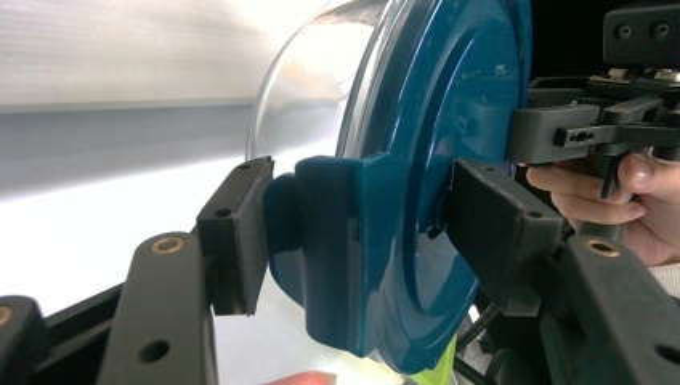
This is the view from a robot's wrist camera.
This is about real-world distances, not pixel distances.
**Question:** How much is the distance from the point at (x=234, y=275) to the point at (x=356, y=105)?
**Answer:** 5.3 cm

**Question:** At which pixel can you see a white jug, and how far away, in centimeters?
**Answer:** Not found

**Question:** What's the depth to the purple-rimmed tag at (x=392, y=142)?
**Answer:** Purple-rimmed tag not found

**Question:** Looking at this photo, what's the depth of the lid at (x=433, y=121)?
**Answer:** 9.6 cm

